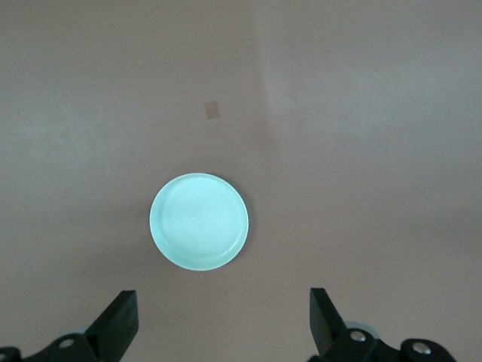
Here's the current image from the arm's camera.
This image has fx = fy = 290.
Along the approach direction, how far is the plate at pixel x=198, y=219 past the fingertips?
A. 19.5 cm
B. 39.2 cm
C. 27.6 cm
B. 39.2 cm
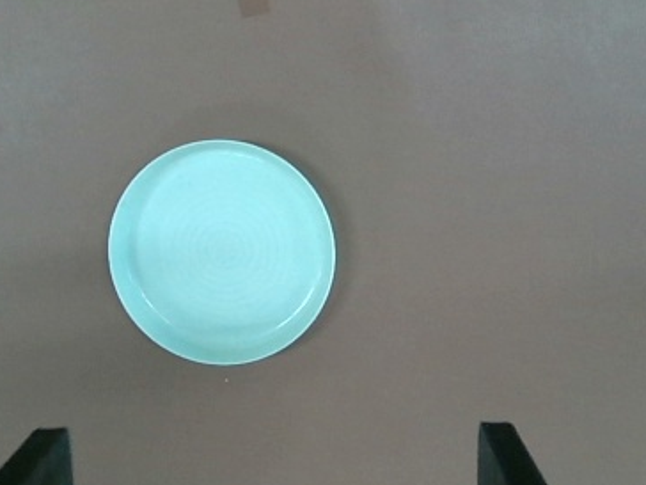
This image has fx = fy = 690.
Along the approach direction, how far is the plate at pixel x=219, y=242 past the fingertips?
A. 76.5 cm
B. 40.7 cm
B. 40.7 cm
